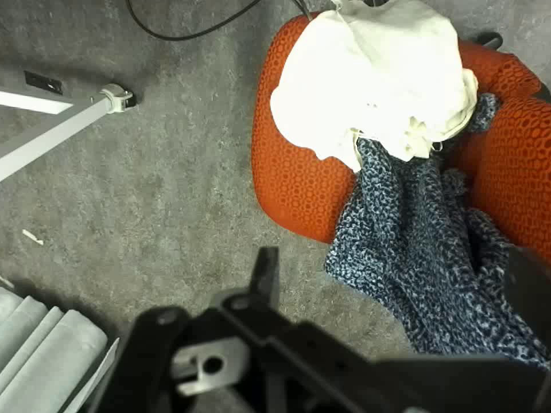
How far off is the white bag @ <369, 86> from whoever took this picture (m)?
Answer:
It's 0.708 m away.
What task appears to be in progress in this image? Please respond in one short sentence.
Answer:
The gripper appears to be positioned to pick up or tidy the fabric items on the chair.
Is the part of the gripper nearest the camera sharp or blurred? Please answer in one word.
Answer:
Blurred
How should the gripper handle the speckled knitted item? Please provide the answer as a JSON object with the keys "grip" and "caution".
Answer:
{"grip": "Pinch a thick fold of the fabric gently but securely.", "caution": "Lift slowly to avoid snagging or stretching the knit."}
